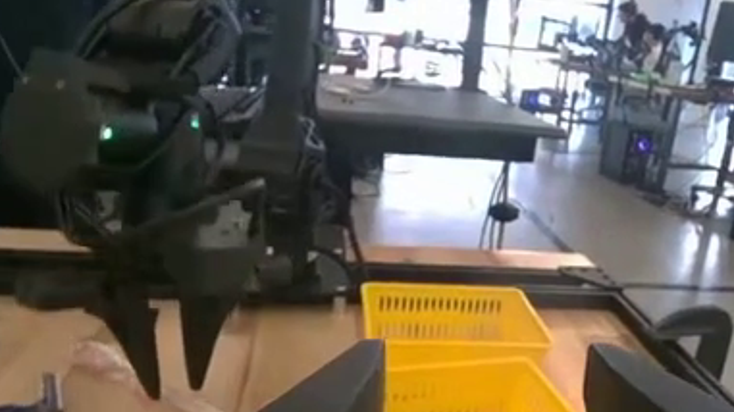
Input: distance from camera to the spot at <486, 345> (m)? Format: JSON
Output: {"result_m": 0.48}
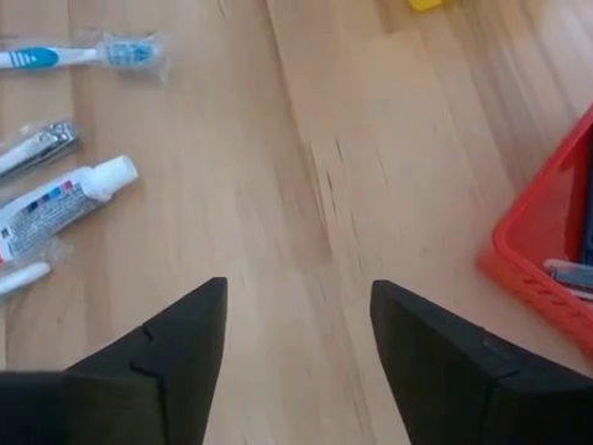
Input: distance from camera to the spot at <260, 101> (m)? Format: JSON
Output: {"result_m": 0.25}
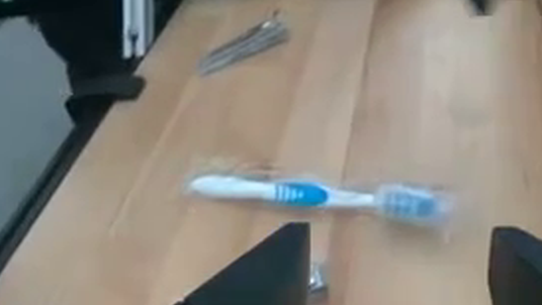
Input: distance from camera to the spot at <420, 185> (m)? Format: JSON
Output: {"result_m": 0.36}
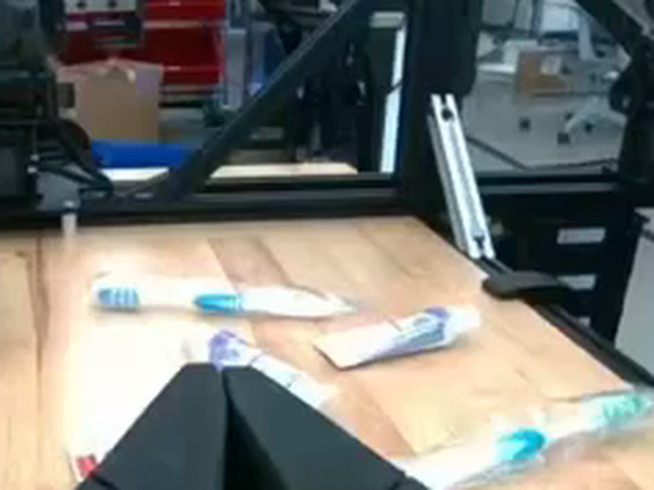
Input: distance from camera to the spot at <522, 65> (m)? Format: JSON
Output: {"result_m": 4.60}
